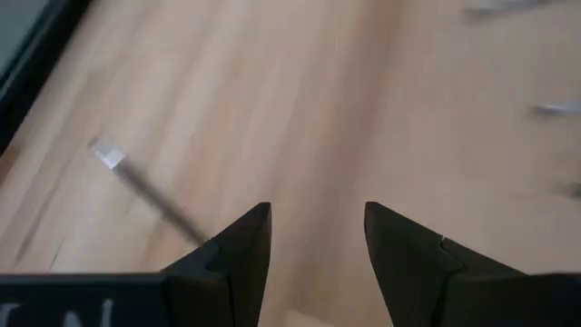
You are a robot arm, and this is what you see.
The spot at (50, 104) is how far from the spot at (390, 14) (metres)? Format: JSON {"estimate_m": 0.278}
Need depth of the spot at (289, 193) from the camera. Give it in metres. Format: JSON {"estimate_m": 0.180}
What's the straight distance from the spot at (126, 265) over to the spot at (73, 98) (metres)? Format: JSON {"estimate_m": 0.149}
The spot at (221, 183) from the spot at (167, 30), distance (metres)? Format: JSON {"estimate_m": 0.147}
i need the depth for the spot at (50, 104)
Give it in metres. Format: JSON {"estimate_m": 0.240}
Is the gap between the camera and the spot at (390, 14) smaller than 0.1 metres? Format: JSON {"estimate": false}
